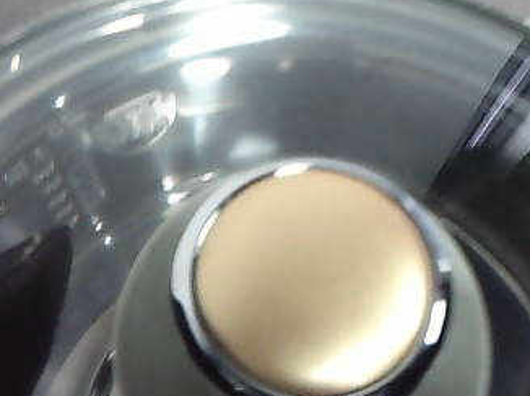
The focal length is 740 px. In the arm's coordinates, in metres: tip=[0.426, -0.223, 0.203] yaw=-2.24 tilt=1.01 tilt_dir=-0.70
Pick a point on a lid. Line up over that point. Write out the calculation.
Lid: pixel (103, 119)
Going straight down, the gripper lands at: (322, 245)
Gap right in the picture ≈ -0.064 m
Gap up in the picture ≈ 0.069 m
Picture right, in the arm's axes = (cos(yaw), sin(yaw)) = (cos(-2.24), sin(-2.24)) = (-0.620, -0.784)
Picture up, in the arm's axes = (-sin(yaw), cos(yaw)) = (0.784, -0.620)
Move = gap right * picture right + gap up * picture up = -0.064 * (-0.620, -0.784) + 0.069 * (0.784, -0.620) = (0.094, 0.007) m
Goal = tip + move = (0.426, -0.223) + (0.094, 0.007) = (0.520, -0.216) m
Distance to move = sqrt(0.094^2 + 0.007^2) = 0.094 m
Already lined up (within 0.02 m)? 0.094 >= 0.02, so no
